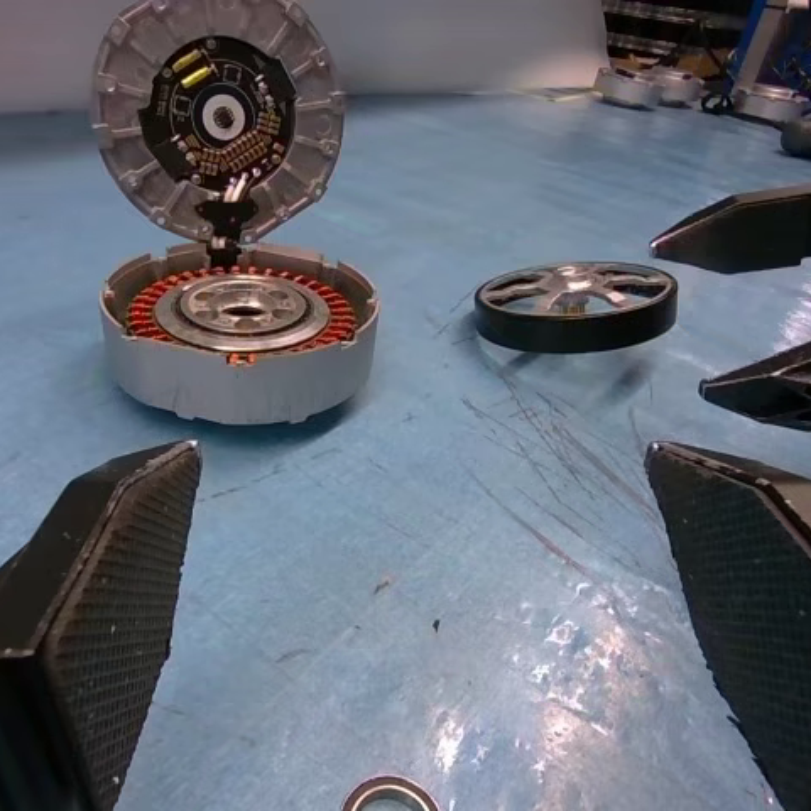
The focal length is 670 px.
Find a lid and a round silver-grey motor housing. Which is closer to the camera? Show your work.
Lid: pixel (217, 105), depth ≈ 23.8 cm
Round silver-grey motor housing: pixel (201, 381), depth ≈ 19.9 cm
Depths: 19.9 < 23.8
Closer: round silver-grey motor housing
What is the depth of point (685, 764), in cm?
13.7
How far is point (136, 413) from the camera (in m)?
0.215
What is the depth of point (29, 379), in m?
0.223
